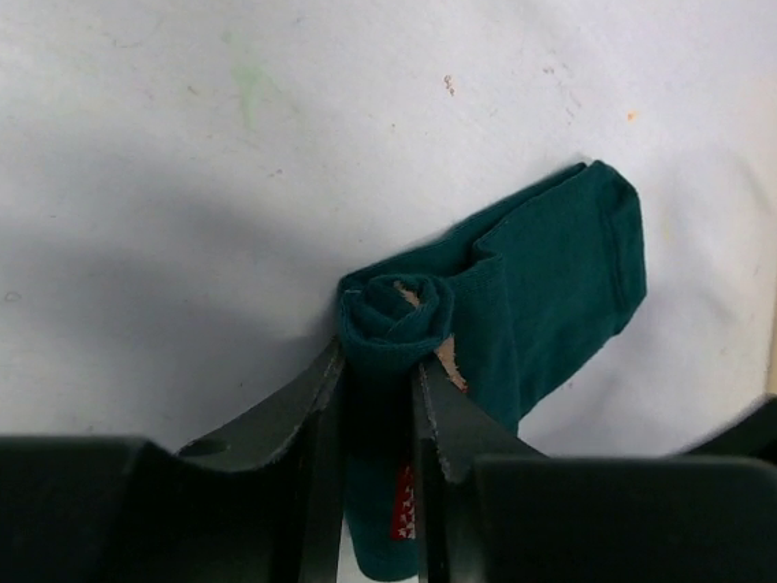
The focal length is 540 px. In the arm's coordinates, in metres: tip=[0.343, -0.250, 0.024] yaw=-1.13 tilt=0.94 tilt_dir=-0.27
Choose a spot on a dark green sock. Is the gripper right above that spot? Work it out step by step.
Dark green sock: at (538, 277)
Going straight down, the gripper lands at: (353, 338)
Gap right in the image ≈ 0.075 m
Gap up in the image ≈ 0.011 m
Image right, in the arm's axes = (cos(yaw), sin(yaw)) = (cos(-1.13), sin(-1.13)) = (0.427, -0.904)
Image up, in the arm's axes = (-sin(yaw), cos(yaw)) = (0.904, 0.427)
Move = gap right × image right + gap up × image up = 0.075 × (0.427, -0.904) + 0.011 × (0.904, 0.427) = (0.042, -0.063) m
Goal = tip + move = (0.343, -0.250) + (0.042, -0.063) = (0.385, -0.313) m
Distance to move = √(0.042² + (-0.063)²) = 0.076 m
Lined up (within 0.02 m)? 0.076 ≥ 0.02, so no
